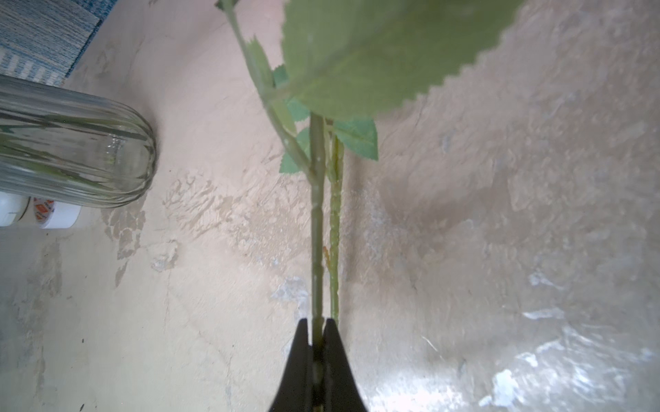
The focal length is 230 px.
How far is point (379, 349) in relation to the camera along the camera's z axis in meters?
0.14

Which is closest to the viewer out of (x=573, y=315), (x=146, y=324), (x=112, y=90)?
(x=573, y=315)

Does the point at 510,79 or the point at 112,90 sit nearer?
the point at 510,79

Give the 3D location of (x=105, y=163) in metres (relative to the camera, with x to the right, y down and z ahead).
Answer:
(-0.214, -0.037, 0.224)

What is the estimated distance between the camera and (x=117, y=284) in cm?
26.8

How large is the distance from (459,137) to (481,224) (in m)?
0.05

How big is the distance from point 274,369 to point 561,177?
202 mm

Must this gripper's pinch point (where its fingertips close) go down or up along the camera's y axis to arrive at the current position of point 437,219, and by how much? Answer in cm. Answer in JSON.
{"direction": "up", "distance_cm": 4.3}

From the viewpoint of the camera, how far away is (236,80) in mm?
207

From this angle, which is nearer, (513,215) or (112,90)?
(513,215)

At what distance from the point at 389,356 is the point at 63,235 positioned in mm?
474

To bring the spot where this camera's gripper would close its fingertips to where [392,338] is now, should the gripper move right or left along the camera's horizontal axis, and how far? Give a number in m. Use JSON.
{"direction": "right", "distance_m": 0.038}

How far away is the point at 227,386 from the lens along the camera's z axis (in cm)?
18.6

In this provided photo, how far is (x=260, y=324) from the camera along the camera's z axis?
176 millimetres

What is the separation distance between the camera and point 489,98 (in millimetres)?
123

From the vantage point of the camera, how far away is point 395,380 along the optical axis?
0.13 m

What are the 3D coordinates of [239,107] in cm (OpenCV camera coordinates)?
(-7.6, -7.9, 20.3)

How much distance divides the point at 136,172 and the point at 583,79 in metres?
0.35

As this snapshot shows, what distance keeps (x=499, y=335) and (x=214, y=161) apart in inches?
9.14

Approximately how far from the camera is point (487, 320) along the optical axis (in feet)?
0.38

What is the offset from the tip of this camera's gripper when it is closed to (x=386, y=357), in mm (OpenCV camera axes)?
(35, 34, 41)

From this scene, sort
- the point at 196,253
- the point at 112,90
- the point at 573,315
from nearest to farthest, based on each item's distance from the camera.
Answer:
the point at 573,315
the point at 196,253
the point at 112,90

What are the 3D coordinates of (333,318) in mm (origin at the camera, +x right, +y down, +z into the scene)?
(5, 70, 152)

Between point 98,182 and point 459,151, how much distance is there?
12.33 inches

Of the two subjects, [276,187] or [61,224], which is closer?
[276,187]

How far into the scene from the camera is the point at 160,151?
24.9 centimetres

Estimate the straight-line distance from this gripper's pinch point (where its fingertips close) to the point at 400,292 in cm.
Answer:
5.9
